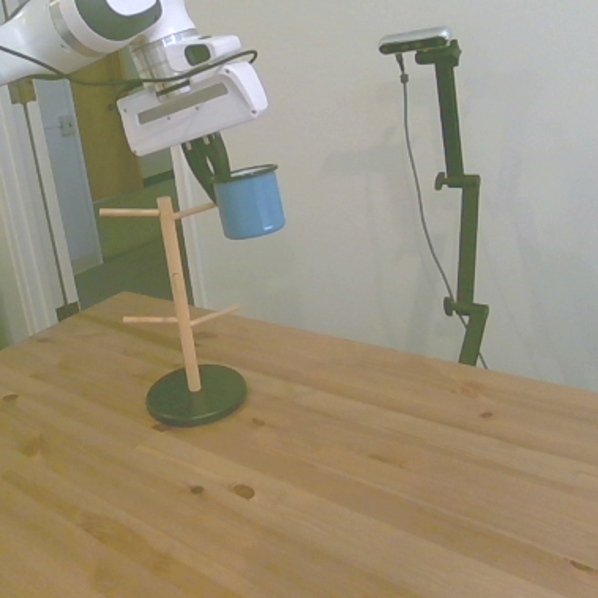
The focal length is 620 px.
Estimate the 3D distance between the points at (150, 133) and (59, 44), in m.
0.17
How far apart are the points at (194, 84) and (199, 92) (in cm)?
1.2
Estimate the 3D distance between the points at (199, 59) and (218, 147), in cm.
11.8
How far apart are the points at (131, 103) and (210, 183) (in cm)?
14.6
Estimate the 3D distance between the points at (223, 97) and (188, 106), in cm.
5.1
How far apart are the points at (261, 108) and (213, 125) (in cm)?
6.3
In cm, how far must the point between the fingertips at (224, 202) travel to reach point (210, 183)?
3.3
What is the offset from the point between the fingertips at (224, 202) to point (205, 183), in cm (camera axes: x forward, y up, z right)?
-1.0, 2.4, -2.5
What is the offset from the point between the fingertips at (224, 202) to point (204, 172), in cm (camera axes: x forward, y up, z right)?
-1.5, 3.8, -2.6
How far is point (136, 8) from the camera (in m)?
0.68
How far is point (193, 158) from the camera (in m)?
0.80
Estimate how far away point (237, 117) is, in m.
0.74
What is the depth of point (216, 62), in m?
0.72
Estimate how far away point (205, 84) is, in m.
0.75
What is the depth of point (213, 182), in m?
0.80
